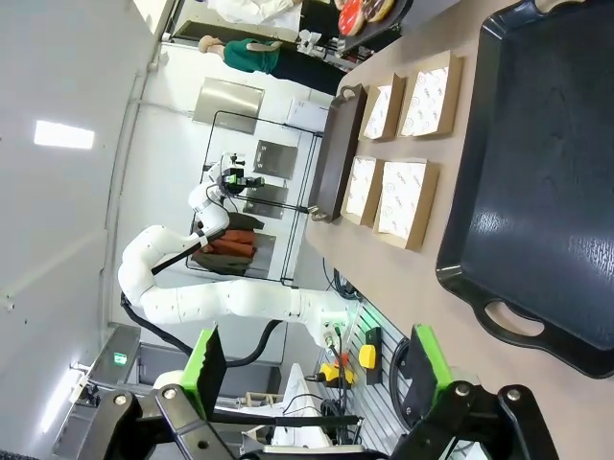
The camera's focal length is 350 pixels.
How far back from the lens is the surface at (x=263, y=118)? [feet] Roughly is fine. It's roughly 14 feet from the lens.
How far back from the lens is the surface at (x=129, y=196)? [feet] Roughly is fine. It's roughly 13 feet from the lens.
How far back from the lens is the surface at (x=241, y=225)? [feet] Roughly is fine. It's roughly 14 feet from the lens.
How far back from the lens is the surface at (x=102, y=111)? [feet] Roughly is fine. It's roughly 9 feet from the lens.
How far back from the lens is the surface at (x=115, y=214)? [feet] Roughly is fine. It's roughly 12 feet from the lens.
How far back from the lens is the surface at (x=298, y=208)? [feet] Roughly is fine. It's roughly 15 feet from the lens.
the camera and the surface at (x=183, y=437) less than 0.7 feet apart? Yes or no? Yes
How far is the surface at (x=129, y=196) located from the surface at (x=241, y=225)? [feet] Roughly is fine. About 5 feet.
